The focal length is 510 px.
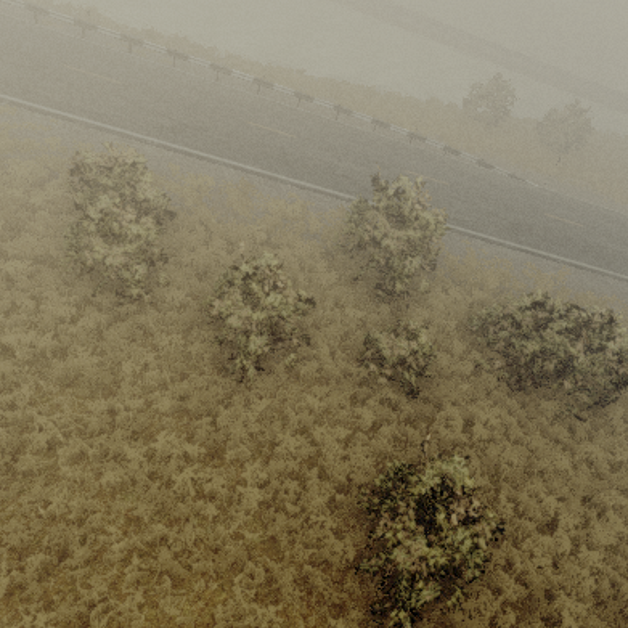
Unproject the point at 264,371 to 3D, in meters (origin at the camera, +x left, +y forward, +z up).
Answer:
(1.17, 13.50, -1.43)

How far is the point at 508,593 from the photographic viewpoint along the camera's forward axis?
10492mm

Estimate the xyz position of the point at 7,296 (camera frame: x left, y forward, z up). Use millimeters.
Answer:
(7073, 13337, 473)

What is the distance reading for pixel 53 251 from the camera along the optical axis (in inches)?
577

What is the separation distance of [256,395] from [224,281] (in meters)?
2.97

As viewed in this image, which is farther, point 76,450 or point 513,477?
point 513,477

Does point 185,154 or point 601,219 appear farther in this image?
point 601,219

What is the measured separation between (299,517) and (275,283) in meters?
5.48

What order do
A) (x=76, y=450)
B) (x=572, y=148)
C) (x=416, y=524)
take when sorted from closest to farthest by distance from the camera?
(x=416, y=524) < (x=76, y=450) < (x=572, y=148)

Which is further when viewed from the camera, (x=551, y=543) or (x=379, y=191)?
(x=379, y=191)

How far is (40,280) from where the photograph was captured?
14.3 metres

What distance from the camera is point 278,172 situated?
67.4 ft

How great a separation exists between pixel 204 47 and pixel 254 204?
16337mm

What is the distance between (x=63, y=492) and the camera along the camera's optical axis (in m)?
10.2

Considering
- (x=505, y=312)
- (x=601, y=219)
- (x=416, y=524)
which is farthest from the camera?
(x=601, y=219)

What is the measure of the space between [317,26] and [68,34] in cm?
2188

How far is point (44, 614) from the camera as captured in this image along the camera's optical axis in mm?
9235

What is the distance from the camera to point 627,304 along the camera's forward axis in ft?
66.5
